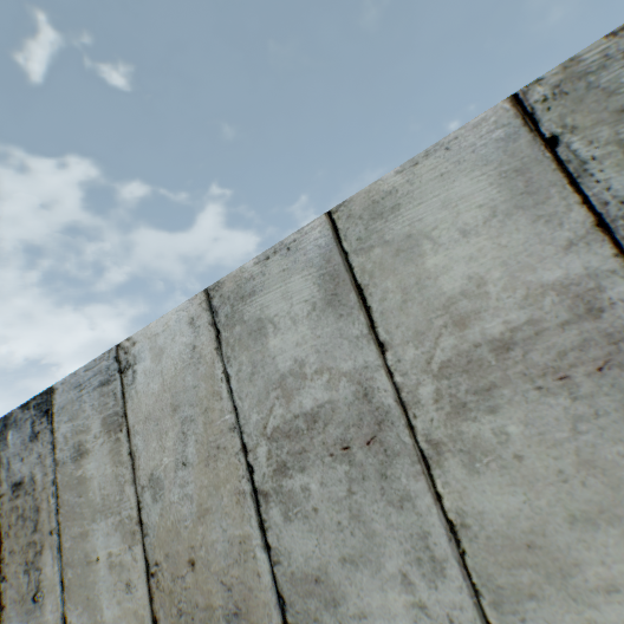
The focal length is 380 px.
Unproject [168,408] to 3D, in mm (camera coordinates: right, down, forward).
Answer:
(-1184, 790, 3100)

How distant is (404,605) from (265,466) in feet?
3.55

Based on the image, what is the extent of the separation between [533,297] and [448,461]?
0.94 m

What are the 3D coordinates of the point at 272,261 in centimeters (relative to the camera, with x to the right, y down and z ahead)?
(-29, -37, 277)

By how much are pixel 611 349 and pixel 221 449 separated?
94.5 inches

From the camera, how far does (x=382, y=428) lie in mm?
2199

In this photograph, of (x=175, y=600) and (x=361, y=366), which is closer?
(x=361, y=366)

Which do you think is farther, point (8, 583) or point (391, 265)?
point (8, 583)

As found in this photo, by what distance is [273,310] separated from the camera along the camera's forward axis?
270cm

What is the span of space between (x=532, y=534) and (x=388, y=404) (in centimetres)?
86

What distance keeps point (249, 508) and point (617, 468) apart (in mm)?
2056

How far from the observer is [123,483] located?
3.24m

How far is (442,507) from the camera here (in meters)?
1.99

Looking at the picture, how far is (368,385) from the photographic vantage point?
7.47 ft

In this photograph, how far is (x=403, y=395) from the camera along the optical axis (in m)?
2.16

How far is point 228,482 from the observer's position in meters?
2.69

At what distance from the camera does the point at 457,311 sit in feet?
6.83

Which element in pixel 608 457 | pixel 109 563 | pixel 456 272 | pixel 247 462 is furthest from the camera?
pixel 109 563

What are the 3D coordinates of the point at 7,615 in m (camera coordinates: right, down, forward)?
(-3.11, 3.09, 3.85)

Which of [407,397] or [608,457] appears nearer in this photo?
[608,457]

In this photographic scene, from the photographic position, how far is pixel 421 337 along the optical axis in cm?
216

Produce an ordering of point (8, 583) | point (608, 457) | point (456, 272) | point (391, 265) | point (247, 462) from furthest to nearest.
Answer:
point (8, 583) > point (247, 462) > point (391, 265) > point (456, 272) > point (608, 457)

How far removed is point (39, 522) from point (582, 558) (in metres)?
4.58
